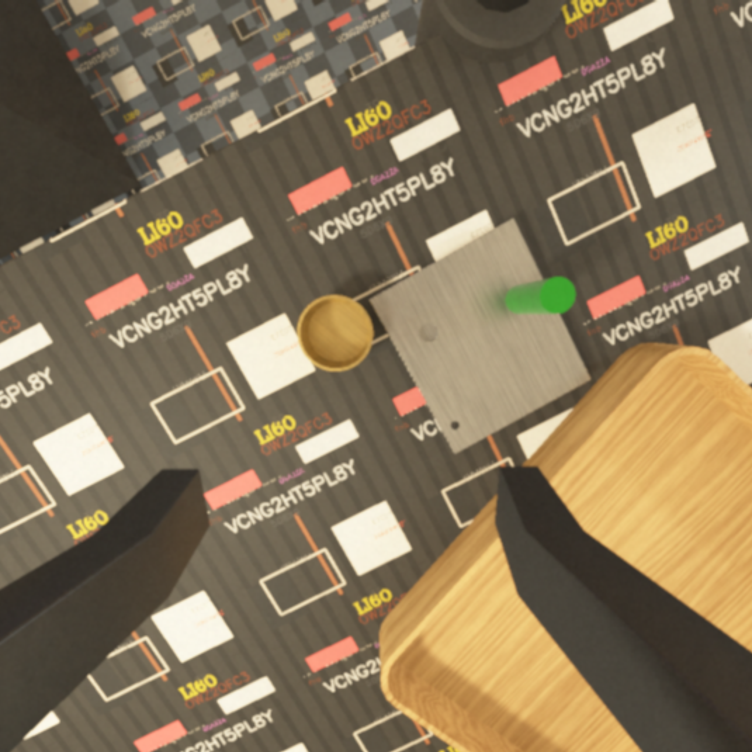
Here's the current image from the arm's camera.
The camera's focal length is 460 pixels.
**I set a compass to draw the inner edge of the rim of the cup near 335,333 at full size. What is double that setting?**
45 mm

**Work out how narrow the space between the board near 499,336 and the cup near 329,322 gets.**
7 mm

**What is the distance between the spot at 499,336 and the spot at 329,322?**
121 mm

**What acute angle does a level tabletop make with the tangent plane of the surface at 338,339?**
0°

